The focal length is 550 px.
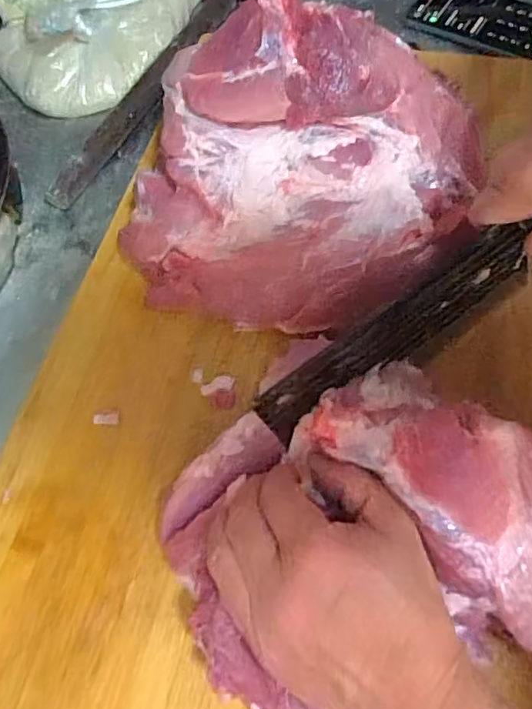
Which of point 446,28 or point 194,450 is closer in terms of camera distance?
point 194,450

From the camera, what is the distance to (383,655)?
275 millimetres

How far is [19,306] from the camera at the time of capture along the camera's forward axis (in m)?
0.46

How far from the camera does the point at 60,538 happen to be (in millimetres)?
385

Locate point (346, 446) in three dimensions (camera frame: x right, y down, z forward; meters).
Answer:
(0.041, 0.040, 0.307)

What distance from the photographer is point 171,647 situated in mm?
362

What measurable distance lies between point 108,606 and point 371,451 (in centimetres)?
18.3

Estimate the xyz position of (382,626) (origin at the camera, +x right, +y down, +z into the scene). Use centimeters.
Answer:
(4.9, 10.5, 27.5)

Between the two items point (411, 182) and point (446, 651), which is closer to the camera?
point (446, 651)

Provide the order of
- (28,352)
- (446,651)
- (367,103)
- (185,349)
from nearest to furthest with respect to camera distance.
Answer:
(446,651) < (367,103) < (185,349) < (28,352)

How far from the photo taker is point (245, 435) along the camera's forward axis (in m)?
0.36

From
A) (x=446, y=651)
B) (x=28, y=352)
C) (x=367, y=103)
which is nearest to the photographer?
(x=446, y=651)

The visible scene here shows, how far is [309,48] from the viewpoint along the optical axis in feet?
1.15

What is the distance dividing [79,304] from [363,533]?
26.8 cm

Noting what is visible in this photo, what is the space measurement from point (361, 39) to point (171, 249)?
0.667ft

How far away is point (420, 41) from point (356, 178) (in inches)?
8.71

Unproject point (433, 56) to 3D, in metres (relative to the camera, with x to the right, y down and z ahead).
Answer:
(0.157, -0.277, 0.457)

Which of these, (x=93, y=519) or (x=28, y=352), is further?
(x=28, y=352)

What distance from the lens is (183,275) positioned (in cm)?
38.8

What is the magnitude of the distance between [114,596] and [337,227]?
25.6cm

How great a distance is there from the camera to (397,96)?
0.36 metres

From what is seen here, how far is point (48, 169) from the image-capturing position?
1.662 feet

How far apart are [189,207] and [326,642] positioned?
254 mm
